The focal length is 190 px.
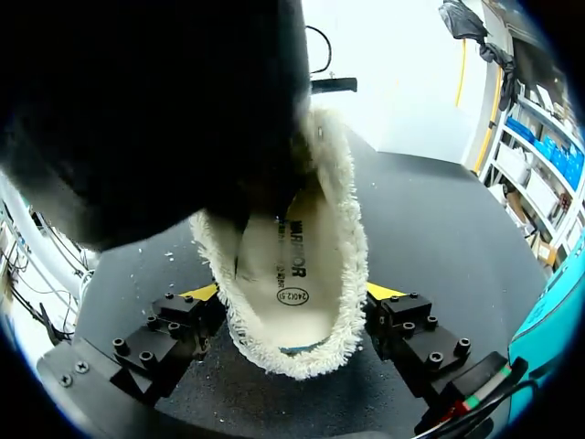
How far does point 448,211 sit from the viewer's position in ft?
0.657

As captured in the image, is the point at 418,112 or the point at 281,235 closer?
the point at 281,235

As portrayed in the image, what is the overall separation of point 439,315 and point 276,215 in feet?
0.494

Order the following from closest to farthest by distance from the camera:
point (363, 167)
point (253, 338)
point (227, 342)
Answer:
point (253, 338) → point (227, 342) → point (363, 167)

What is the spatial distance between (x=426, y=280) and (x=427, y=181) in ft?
0.647

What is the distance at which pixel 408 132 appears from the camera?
299 mm

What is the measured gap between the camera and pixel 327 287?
3.92 inches

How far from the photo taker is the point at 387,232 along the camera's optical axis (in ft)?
0.560

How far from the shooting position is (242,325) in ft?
0.234

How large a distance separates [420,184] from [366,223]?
0.150 m

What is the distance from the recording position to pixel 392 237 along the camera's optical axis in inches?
6.56

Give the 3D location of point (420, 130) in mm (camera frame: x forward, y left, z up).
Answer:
(295, -250, 172)

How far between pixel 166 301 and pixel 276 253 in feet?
0.230

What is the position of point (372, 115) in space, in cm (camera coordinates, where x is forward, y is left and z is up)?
(31.4, -15.2, 19.6)

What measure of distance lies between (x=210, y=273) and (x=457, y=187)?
1.291 feet

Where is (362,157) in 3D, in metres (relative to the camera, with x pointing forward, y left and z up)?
(0.294, -0.113, 0.098)

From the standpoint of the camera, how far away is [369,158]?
0.293m

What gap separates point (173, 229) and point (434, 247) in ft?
0.855

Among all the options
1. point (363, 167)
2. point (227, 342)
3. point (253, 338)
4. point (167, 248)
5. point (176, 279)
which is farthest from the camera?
point (363, 167)

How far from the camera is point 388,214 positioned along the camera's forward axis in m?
0.190

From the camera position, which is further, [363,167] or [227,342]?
[363,167]

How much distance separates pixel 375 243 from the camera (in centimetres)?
16.0

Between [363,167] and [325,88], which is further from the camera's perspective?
[363,167]
